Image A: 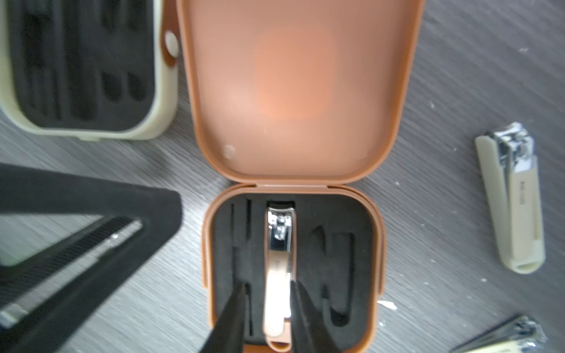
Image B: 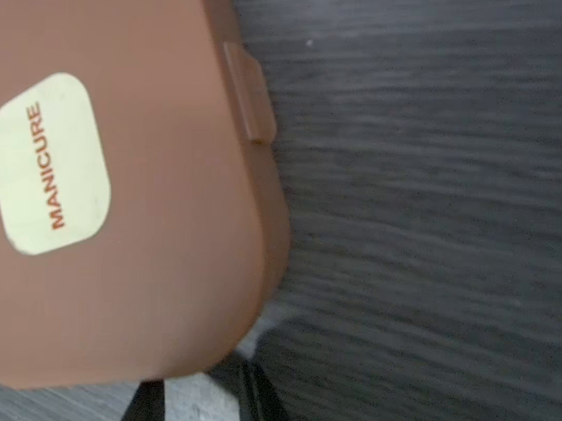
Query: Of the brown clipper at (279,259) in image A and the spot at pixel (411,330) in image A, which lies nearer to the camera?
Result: brown clipper at (279,259) in image A
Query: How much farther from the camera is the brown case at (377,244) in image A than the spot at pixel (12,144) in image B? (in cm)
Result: 2.9
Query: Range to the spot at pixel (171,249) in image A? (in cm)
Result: 14.0
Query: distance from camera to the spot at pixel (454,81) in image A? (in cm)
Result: 11.8
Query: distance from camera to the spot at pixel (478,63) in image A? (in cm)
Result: 11.6
